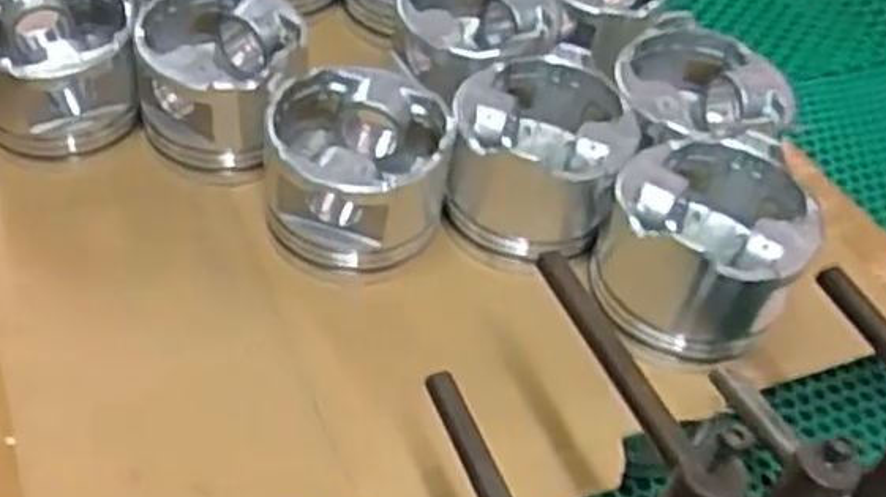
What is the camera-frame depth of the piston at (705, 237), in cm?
52.3
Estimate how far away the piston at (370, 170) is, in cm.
55.7
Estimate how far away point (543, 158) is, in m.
0.530
